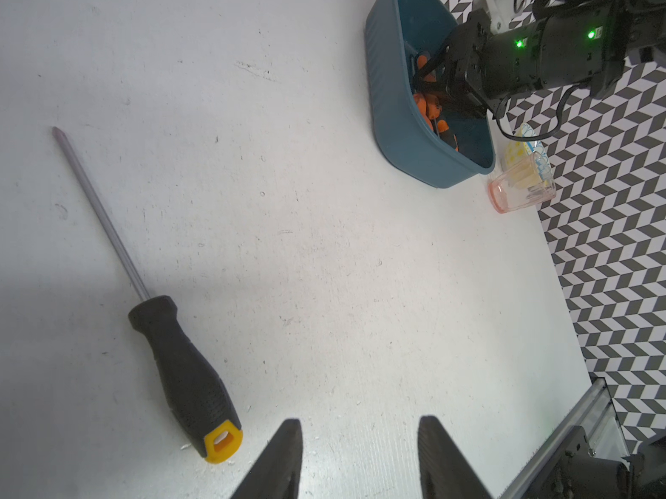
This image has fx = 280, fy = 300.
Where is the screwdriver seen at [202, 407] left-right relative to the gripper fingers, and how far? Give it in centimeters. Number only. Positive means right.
-7.0
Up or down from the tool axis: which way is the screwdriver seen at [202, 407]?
down
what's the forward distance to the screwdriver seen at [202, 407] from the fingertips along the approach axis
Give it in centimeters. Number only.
3.4
